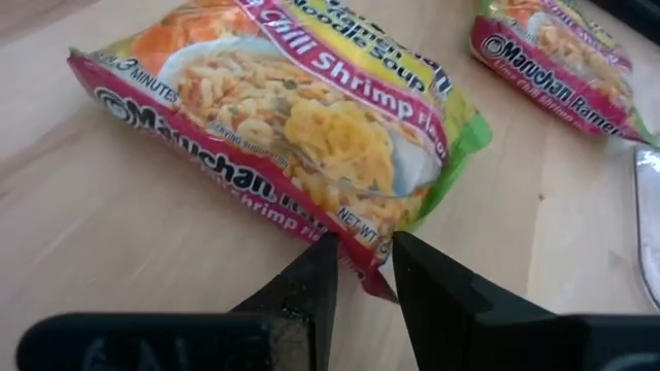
**Question:** I'd like the distance from the camera to point 206,319.
(A) 0.8 centimetres
(B) 0.4 centimetres
(C) 1.6 centimetres
(D) 3.5 centimetres
**Answer:** D

**Question:** I'd like the distance from the camera to point 387,233.
(A) 10.3 centimetres
(B) 4.9 centimetres
**Answer:** A

**Question:** I'd like the distance from the camera to point 145,213.
(A) 17.9 centimetres
(B) 11.1 centimetres
(C) 6.9 centimetres
**Answer:** B

**Question:** I'd like the distance from the camera to point 531,183.
(A) 45.5 centimetres
(B) 71.4 centimetres
(C) 18.4 centimetres
(D) 28.9 centimetres
**Answer:** C

**Question:** I'd like the distance from the camera to point 534,75.
(A) 11.7 centimetres
(B) 20.8 centimetres
**Answer:** B

**Question:** I'd like the distance from the camera to point 452,324.
(A) 11.2 centimetres
(B) 6.4 centimetres
**Answer:** B

